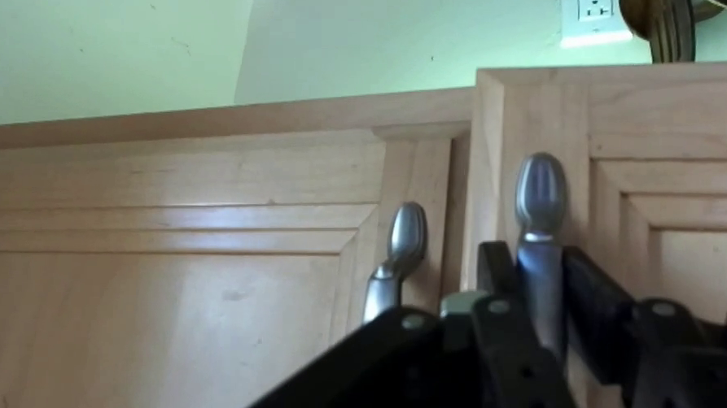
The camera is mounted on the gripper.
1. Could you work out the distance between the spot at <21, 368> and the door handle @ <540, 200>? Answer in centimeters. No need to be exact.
26 cm
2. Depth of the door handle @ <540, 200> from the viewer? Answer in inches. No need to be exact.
7 in
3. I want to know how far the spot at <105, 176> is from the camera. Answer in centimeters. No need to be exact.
30 cm
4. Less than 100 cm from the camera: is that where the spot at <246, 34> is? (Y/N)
Y
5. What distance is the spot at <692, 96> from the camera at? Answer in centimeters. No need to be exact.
18 cm
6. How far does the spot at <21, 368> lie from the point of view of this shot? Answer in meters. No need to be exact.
0.30 m
